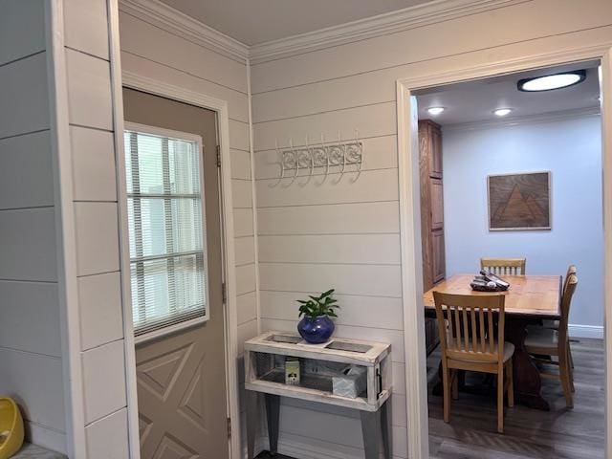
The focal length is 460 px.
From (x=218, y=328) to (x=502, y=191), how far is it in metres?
4.01

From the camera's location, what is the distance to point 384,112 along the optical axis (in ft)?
7.98

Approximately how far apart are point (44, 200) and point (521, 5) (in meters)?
2.12

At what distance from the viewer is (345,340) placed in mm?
2557

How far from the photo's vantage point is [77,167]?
1.18 meters

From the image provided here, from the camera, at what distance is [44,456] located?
119cm

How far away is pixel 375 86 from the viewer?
8.05ft

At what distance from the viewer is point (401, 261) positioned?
2.42 m

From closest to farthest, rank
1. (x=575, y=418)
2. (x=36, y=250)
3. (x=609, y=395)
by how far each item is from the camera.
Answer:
(x=36, y=250)
(x=609, y=395)
(x=575, y=418)

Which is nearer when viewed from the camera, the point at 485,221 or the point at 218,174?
the point at 218,174

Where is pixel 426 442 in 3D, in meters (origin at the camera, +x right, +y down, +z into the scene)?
(0.66, 1.16, 2.50)

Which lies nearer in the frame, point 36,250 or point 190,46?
point 36,250

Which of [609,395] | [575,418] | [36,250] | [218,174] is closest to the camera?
[36,250]

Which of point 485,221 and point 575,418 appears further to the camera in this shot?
point 485,221

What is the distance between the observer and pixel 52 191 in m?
1.17

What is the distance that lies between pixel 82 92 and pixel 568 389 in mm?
3653

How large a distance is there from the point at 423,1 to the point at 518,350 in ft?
8.58

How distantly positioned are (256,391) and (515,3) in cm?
236

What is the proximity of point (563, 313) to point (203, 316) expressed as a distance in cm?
250

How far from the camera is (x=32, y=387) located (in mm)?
1262

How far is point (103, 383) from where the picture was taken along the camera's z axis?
1239 millimetres

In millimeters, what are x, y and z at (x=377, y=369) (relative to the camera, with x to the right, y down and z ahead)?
(354, 695, 2281)

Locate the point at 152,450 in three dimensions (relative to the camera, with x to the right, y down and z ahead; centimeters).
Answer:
(-71, 102, 212)
